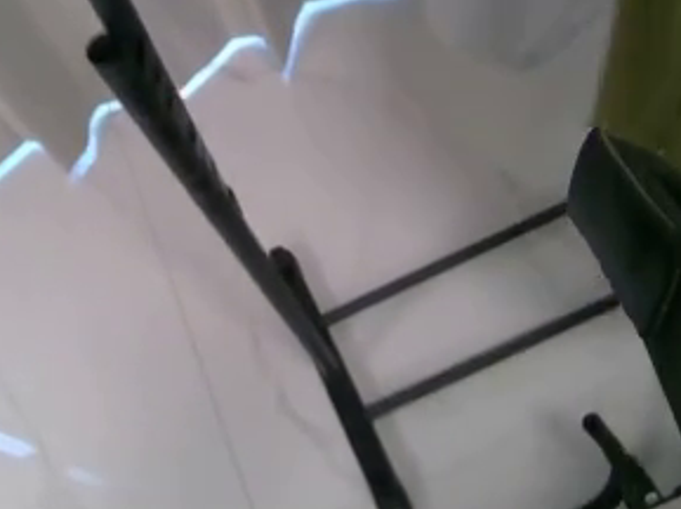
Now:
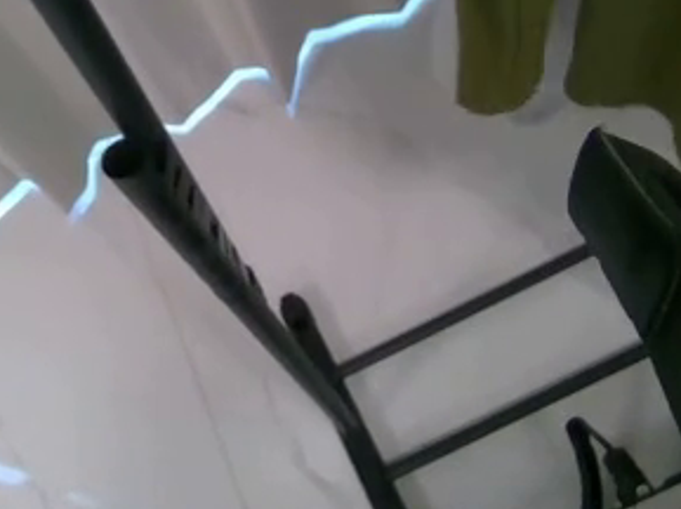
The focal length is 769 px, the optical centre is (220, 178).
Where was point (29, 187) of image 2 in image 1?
[32, 147]
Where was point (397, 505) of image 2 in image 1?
[375, 445]
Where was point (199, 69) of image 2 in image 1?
[198, 35]
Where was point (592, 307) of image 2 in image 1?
[567, 262]
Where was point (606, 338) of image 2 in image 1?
[581, 290]
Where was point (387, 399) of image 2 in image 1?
[369, 346]
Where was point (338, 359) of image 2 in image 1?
[322, 309]
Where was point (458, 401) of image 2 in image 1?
[437, 349]
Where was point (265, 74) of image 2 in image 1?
[261, 42]
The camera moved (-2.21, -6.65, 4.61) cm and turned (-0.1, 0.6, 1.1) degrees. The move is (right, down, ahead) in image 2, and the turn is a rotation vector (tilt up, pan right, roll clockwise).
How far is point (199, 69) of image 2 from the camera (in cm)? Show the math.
Match in image 1: (198, 35)
Lens distortion: small
Corrected for the turn = (198, 35) rotated by (0.1, -0.6, -1.1) degrees = (187, 34)
Parallax in y = 34 - 69 = -35 px
Pixels from centre = 34 - 178 = -144 px
Depth = (focal length × move down - pixels from centre × move ahead) / parallax = (769 × (-6.65) - (-144) × 4.61) / (-35) = (-5113.85 - (-663.84)) / (-35) = -4450.01 / (-35) = 127.1 cm
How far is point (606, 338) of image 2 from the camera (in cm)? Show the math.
Match in image 1: (581, 290)
Lens distortion: small
Corrected for the turn = (581, 290) rotated by (0.1, -0.6, -1.1) degrees = (573, 281)
Parallax in y = 281 - 338 = -57 px
Pixels from centre = 281 - 178 = 103 px
Depth = (focal length × move down - pixels from centre × move ahead) / parallax = (769 × (-6.65) - 103 × 4.61) / (-57) = (-5113.85 - 474.83) / (-57) = -5588.68 / (-57) = 98.0 cm
